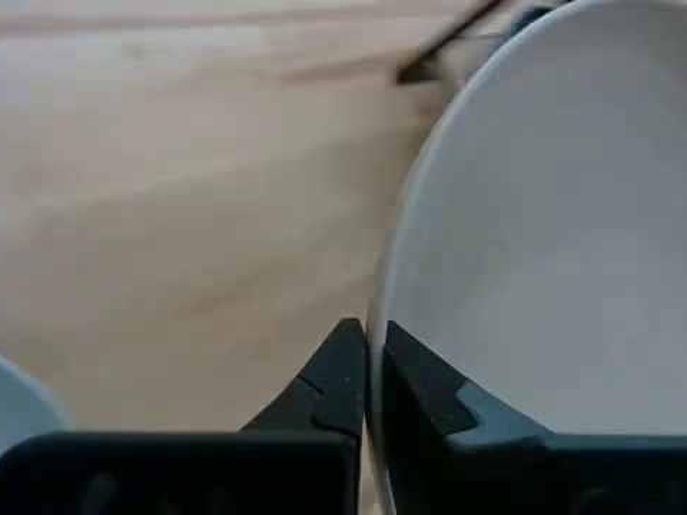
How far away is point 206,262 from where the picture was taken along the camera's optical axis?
0.26 meters

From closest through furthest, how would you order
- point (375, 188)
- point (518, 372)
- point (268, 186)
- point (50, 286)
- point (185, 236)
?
1. point (518, 372)
2. point (50, 286)
3. point (185, 236)
4. point (268, 186)
5. point (375, 188)

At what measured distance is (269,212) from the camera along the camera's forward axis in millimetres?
287

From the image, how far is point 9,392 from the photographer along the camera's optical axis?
19.4cm

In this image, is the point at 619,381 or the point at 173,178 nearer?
the point at 619,381

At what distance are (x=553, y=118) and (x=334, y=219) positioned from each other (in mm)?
191

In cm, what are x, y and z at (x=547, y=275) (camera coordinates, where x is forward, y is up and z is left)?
(14.4, -0.6, -6.3)

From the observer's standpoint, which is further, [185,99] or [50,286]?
[185,99]

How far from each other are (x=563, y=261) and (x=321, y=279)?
17.5 cm

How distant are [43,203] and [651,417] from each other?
0.870 feet

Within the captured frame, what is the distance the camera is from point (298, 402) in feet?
0.22

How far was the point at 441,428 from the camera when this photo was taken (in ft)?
0.20

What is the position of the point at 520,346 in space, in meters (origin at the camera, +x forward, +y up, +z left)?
(0.140, -0.027, -0.053)

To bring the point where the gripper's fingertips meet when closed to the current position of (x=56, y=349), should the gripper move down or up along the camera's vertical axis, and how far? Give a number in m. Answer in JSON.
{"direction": "down", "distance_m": 0.022}

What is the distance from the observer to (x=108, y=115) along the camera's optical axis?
0.791 ft

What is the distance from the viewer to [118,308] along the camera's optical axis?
0.23m

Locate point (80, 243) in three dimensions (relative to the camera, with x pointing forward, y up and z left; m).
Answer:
(0.221, 0.007, 0.128)

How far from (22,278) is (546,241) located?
0.22m

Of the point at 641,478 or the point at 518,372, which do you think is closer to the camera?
the point at 641,478

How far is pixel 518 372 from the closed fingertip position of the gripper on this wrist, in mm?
56

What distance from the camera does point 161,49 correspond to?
0.872ft

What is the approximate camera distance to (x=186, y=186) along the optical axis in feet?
0.85

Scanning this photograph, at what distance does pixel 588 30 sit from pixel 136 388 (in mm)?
233

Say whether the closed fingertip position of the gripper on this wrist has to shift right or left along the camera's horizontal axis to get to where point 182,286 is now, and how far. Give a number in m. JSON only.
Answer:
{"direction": "left", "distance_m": 0.094}

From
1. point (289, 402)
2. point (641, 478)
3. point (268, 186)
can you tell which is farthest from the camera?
point (268, 186)

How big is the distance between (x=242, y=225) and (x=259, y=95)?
0.296ft

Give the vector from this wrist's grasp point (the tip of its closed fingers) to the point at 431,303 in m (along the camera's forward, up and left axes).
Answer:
(0.014, 0.008, -0.016)
